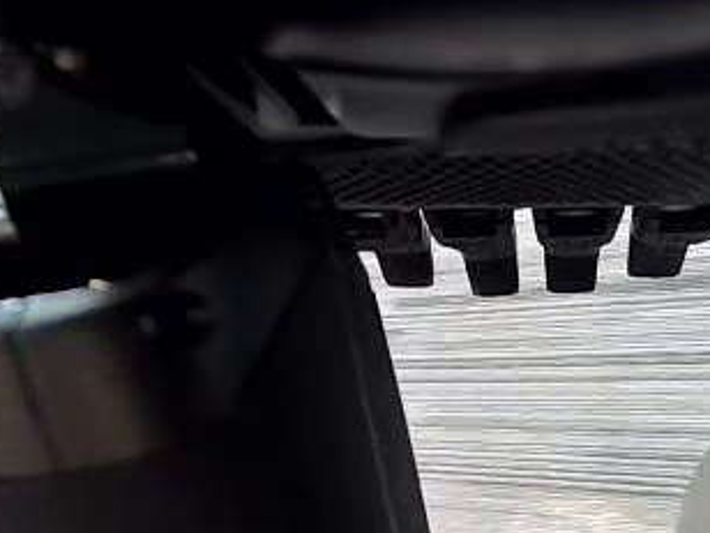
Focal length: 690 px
Which one is deeper in the image, point 183,400 or point 695,328?
Answer:
Point 695,328
Next, the distance between point 695,328 and point 706,201. Measure in centimetres.
Answer:
About 58.5 cm
As seen in the photo, which lies farther from the camera: point 706,201 or point 68,155?
Answer:
Point 706,201
Does point 448,153 fall at a range of less than 3.1 cm from the camera?
Answer:
No
